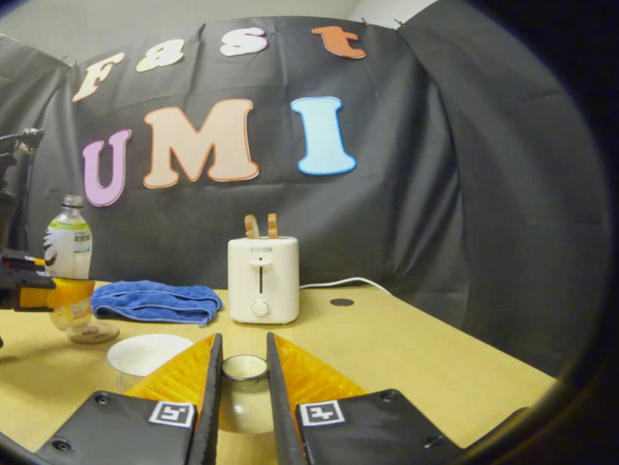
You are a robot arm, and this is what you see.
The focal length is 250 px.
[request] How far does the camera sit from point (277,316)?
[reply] 0.417 m.
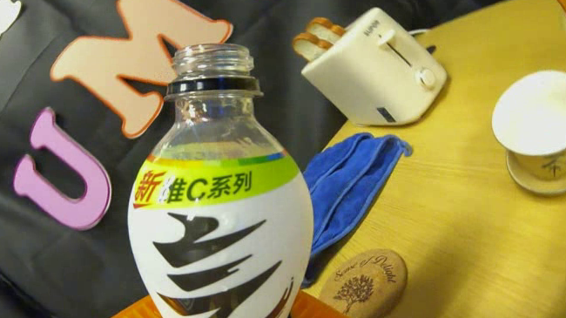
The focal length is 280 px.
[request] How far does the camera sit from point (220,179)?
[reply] 0.068 m.
